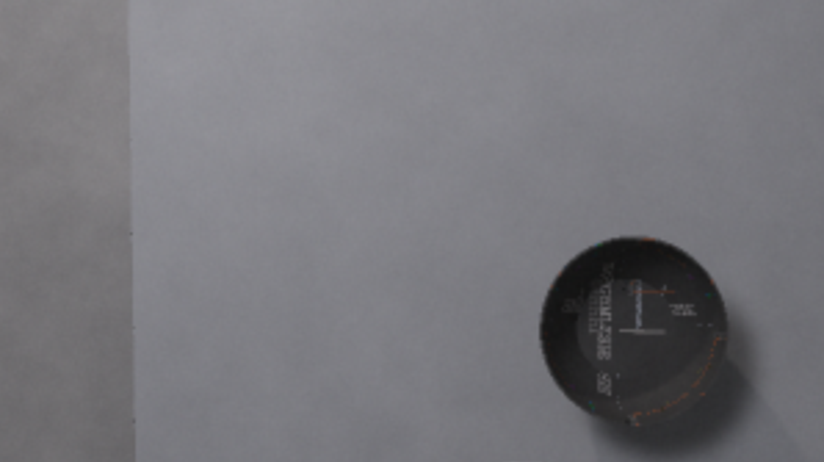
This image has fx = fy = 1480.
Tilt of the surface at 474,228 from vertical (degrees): 90
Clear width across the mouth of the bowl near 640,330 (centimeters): 8.4
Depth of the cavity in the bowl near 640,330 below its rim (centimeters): 3.9
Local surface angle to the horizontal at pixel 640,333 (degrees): 0
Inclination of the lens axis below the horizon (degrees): 86
